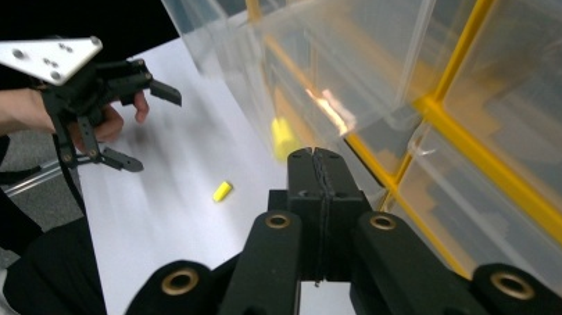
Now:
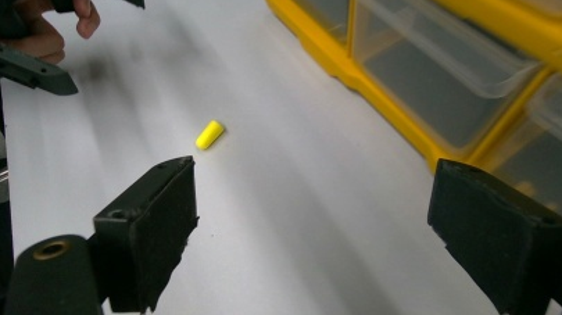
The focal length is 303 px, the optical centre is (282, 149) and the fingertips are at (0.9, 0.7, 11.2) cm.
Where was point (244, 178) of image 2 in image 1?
[244, 222]
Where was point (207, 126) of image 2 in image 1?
[220, 185]
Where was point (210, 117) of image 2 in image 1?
[222, 178]
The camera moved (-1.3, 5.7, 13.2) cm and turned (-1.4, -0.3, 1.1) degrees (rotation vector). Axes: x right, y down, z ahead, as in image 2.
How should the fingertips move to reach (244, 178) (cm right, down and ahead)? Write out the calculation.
Same point in image 1: (244, 222)
Lens distortion: small
Without the rotation = (244, 222) rotated by (1.4, 0.3, -1.1) degrees = (247, 215)
Disparity in y = 215 - 178 = 37 px
Pixels from centre = 215 - 149 = 66 px
Depth = (focal length * move down - pixels from centre * move ahead) / disparity = (303 * 5.7 - 66 * 13.2) / 37 = (1727.1 - 871.2) / 37 = 855.9 / 37 = 23.1 cm
Right of the camera = (x - centre x) * depth / focal length = (244 - 282) * 23.1 / 303 = -2.9 cm
Down from the camera = (y - centre y) * depth / focal length = (178 - 149) * 23.1 / 303 = 2.2 cm
Offset = (right, down, depth) - fingertips = (-2.9, 2.2, 23.1) - (0.9, 0.7, 11.2) = (-3.8, 1.5, 11.9) cm
Between the fingers? no
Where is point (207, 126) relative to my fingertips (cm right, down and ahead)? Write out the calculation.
Same point in image 1: (220, 185)
Lens distortion: small
Without the rotation = (220, 185) rotated by (1.4, 0.3, -1.1) degrees = (222, 179)
Disparity in y = 179 - 126 = 53 px
Pixels from centre = 179 - 149 = 30 px
Depth = (focal length * move down - pixels from centre * move ahead) / disparity = (303 * 5.7 - 30 * 13.2) / 53 = (1727.1 - 396) / 53 = 1331.1 / 53 = 25.1 cm
Right of the camera = (x - centre x) * depth / focal length = (207 - 282) * 25.1 / 303 = -6.2 cm
Down from the camera = (y - centre y) * depth / focal length = (126 - 149) * 25.1 / 303 = -1.9 cm
Offset = (right, down, depth) - fingertips = (-6.2, -1.9, 25.1) - (0.9, 0.7, 11.2) = (-7.1, -2.6, 13.9) cm
Between the fingers? no
